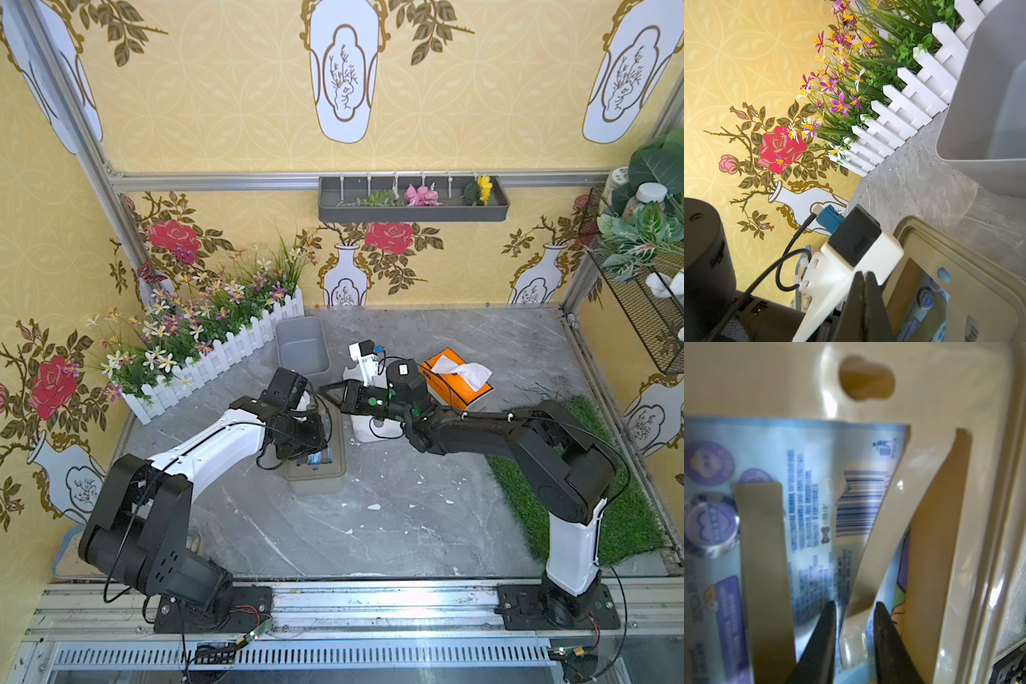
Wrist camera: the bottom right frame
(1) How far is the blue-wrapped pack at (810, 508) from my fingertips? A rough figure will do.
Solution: about 5 centimeters
